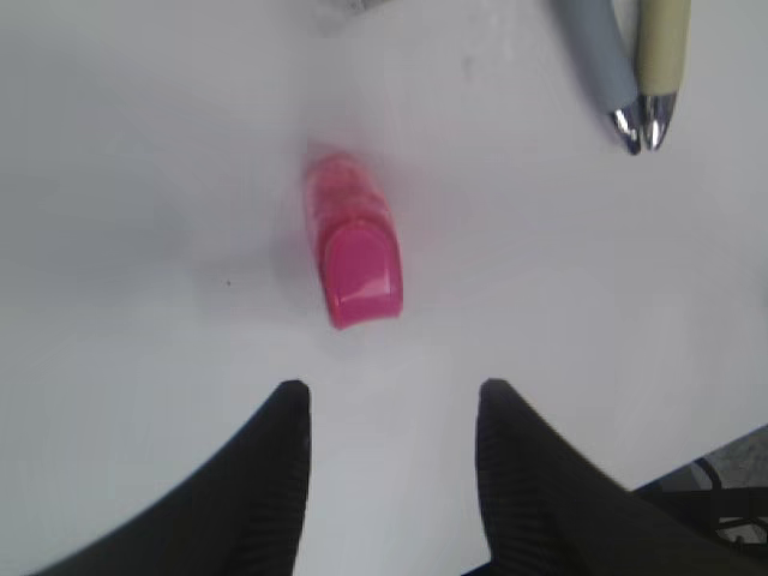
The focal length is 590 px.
### Find the depth of the pink pencil sharpener. (Unit: cm) Number only.
12.9

### L/R offset to the pink pencil sharpener from the tips? (Unit: cm)
0.9 left

